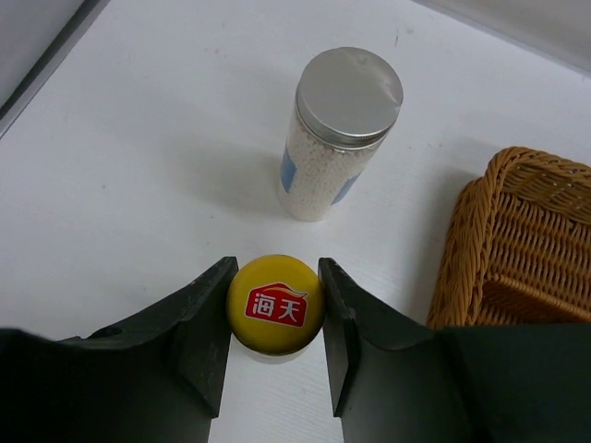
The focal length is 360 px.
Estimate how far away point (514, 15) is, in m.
0.417
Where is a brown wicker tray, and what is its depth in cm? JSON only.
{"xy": [515, 263], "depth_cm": 32.9}
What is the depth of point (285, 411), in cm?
28.1
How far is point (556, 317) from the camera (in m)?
0.280
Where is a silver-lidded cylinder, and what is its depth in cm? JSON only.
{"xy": [349, 91], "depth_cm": 19.2}
